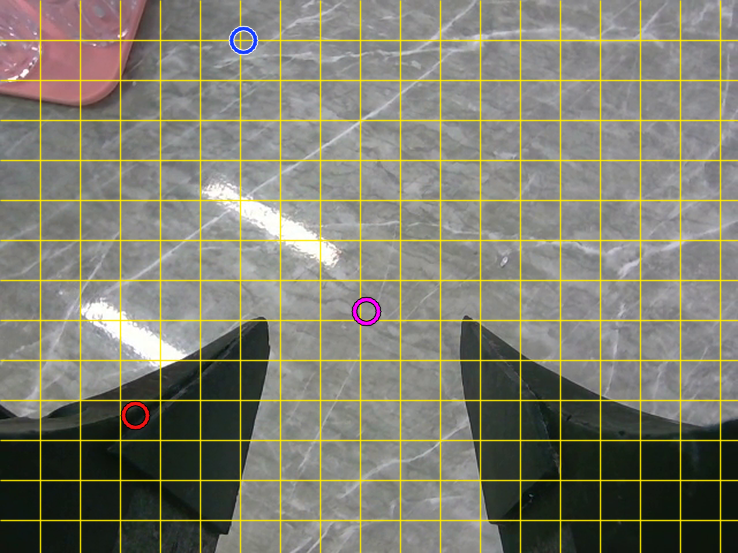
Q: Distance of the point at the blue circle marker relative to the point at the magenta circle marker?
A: About 248 mm, straight-line.
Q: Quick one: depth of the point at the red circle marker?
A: Maybe 73 mm.
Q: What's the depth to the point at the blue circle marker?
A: The camera is 373 mm from the point at the blue circle marker.
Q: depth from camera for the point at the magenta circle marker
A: I'd say 329 mm.
